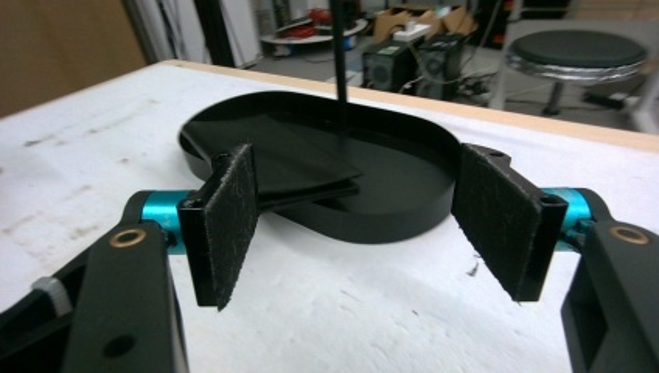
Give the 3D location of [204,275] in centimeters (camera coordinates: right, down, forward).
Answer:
(-2.8, 2.0, 7.6)

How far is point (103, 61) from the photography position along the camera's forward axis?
5.446ft

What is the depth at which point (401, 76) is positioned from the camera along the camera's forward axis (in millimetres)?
1579

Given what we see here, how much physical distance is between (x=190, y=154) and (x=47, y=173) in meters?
0.191

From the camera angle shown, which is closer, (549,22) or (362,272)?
(362,272)

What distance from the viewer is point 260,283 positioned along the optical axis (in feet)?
0.727

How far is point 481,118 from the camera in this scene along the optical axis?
0.403 m

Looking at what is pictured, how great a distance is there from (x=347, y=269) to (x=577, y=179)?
8.52 inches

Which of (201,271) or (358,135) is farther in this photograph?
(358,135)

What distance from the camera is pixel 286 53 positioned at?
111.11 inches

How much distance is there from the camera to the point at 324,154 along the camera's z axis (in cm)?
28.8

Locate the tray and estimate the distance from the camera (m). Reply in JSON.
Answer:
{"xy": [404, 213], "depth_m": 0.228}

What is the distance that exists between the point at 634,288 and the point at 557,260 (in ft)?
0.630

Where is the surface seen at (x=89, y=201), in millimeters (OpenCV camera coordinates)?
(-229, 13, 320)

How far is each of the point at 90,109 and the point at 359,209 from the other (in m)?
0.481

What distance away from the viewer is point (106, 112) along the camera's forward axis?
1.635 feet

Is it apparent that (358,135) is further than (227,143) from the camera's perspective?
Yes

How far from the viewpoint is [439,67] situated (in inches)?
61.69
